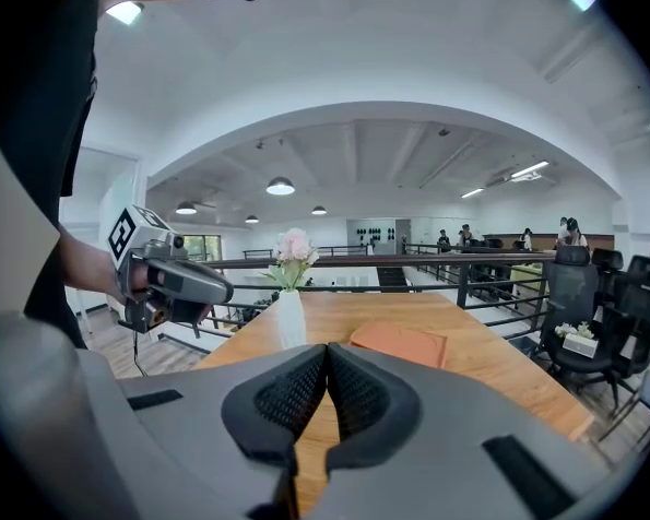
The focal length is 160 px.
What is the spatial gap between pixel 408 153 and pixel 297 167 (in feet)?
10.261

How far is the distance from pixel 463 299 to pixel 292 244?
136.2 centimetres

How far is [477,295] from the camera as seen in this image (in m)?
2.470

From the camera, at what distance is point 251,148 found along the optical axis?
3.280 meters

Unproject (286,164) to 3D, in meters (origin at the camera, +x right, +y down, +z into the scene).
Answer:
(-1.089, -2.715, 4.286)

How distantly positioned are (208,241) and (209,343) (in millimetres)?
5990

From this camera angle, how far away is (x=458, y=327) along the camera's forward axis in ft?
1.770

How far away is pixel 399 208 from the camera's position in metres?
5.916

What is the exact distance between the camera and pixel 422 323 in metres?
0.611

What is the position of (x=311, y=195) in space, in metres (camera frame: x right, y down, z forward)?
(-0.502, -2.478, 6.074)

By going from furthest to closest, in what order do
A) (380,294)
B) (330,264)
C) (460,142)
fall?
1. (460,142)
2. (330,264)
3. (380,294)

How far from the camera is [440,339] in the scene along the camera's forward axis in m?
0.380

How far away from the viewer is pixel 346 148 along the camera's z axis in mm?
3861

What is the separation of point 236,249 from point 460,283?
758.6 centimetres

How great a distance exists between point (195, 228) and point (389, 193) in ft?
24.592

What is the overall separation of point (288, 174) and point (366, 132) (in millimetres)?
2674

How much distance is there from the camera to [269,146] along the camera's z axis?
3.347 meters

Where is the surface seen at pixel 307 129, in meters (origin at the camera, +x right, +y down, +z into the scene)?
(-0.386, -2.829, 3.055)

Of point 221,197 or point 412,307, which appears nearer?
point 412,307

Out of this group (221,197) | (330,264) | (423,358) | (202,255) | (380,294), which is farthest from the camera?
(202,255)

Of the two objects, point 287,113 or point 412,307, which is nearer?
point 412,307

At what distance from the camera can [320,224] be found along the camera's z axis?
648.7cm
